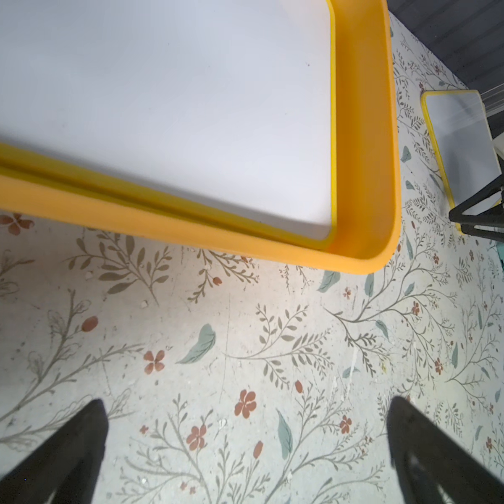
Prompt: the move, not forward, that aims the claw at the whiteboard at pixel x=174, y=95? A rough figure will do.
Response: left by 36 millimeters; up by 89 millimeters

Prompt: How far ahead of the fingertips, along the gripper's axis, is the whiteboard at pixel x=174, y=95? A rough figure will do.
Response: approximately 101 millimeters

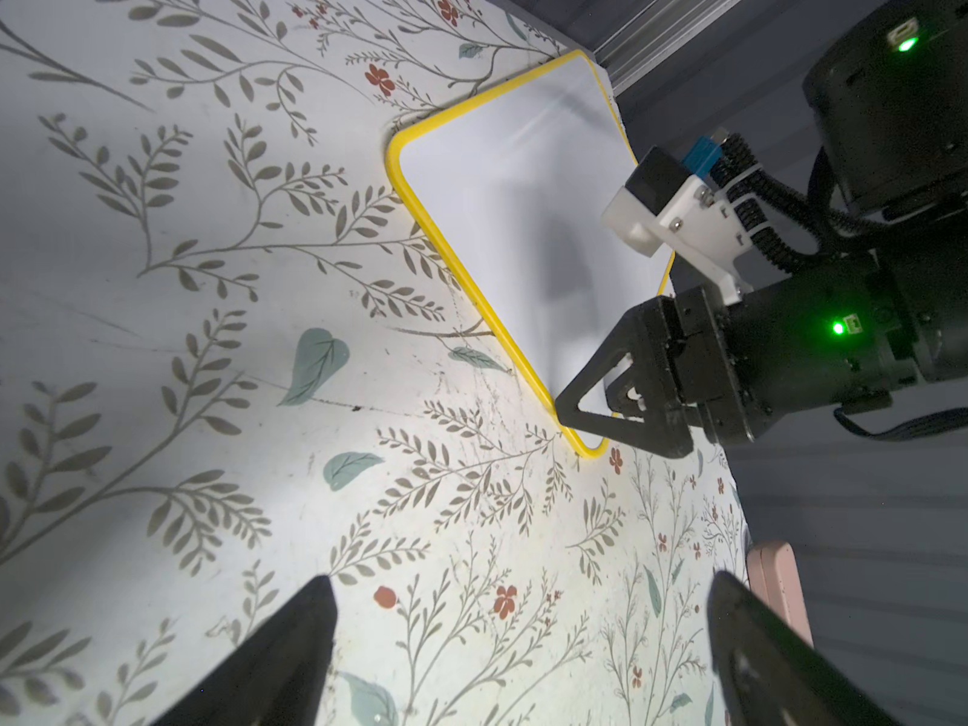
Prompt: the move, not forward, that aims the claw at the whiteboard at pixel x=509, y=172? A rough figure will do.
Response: left by 6 millimeters; up by 71 millimeters

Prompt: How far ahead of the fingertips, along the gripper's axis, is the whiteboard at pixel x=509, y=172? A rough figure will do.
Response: approximately 225 millimeters

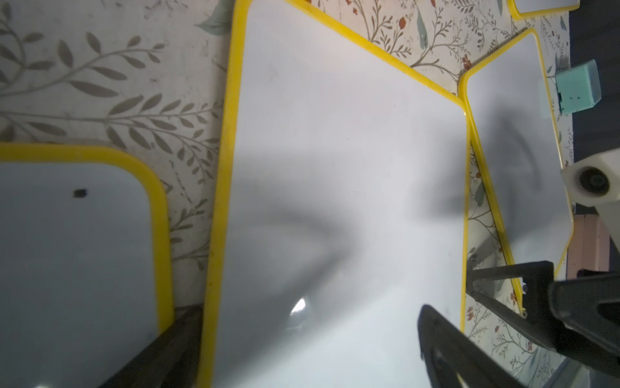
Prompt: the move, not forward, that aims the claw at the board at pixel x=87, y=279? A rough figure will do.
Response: left by 82 millimeters; up by 26 millimeters

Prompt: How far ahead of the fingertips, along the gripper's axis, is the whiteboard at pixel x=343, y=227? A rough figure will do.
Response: approximately 46 millimeters

